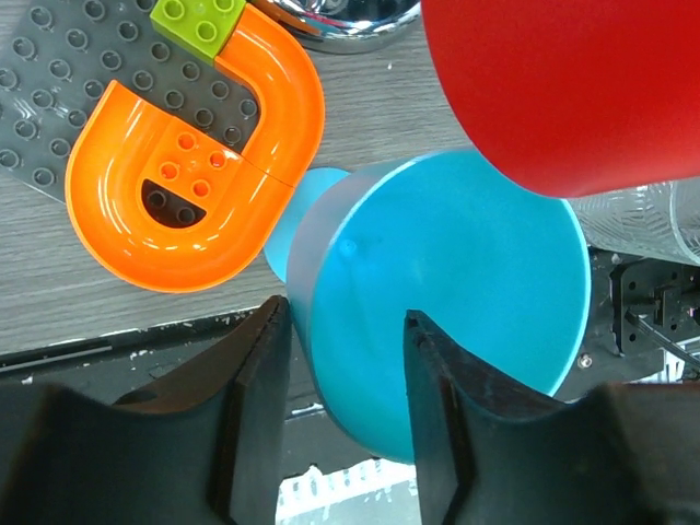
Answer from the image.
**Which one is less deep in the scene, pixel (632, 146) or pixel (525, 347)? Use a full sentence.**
Between pixel (632, 146) and pixel (525, 347), the one more in the foreground is pixel (632, 146).

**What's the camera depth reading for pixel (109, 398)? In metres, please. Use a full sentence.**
The distance between the lens and pixel (109, 398) is 0.259 m.

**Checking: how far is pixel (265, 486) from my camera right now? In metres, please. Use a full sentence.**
Pixel (265, 486) is at a depth of 0.097 m.

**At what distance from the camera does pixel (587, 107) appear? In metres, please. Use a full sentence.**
Pixel (587, 107) sits 0.071 m from the camera.

